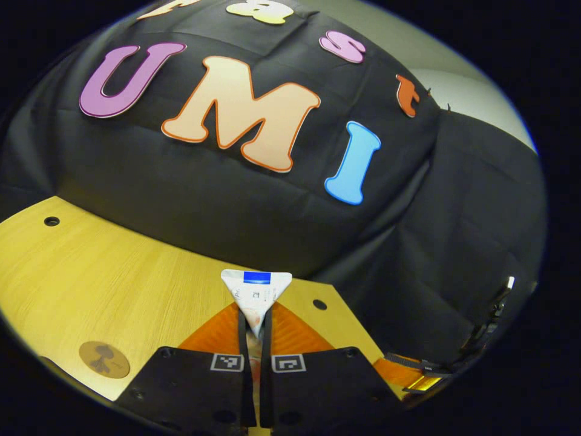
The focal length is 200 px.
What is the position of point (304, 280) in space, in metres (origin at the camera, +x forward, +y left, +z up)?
(0.695, -0.057, -0.263)

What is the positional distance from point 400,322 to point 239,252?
0.68 m

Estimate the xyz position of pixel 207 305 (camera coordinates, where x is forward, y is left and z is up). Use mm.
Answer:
(347, 170, -214)

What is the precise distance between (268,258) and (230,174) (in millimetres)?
315

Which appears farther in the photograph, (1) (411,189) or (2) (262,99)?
(1) (411,189)

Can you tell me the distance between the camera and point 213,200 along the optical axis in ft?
1.54

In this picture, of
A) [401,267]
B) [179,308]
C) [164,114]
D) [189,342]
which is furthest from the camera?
[401,267]

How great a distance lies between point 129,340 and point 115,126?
21.51 inches

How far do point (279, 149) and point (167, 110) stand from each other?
1.027 ft

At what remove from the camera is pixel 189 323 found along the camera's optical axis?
0.899 ft

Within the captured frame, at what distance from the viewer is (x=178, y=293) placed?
0.33 m

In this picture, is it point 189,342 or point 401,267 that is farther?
point 401,267

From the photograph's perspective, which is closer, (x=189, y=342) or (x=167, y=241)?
(x=189, y=342)

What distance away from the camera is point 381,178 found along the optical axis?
60.3cm

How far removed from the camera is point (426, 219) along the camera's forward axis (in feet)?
1.77

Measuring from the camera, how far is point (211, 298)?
0.38 m

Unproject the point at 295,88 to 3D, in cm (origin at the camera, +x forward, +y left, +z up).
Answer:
(41.4, -3.0, 39.4)

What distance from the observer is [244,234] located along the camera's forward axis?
53.9cm

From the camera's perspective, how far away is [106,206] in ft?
1.19

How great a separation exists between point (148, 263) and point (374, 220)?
0.71 meters

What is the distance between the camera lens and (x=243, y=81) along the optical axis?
0.36 meters

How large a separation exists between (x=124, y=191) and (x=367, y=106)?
78.6 centimetres

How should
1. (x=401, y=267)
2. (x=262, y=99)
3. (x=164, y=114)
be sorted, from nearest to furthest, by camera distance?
1. (x=164, y=114)
2. (x=262, y=99)
3. (x=401, y=267)
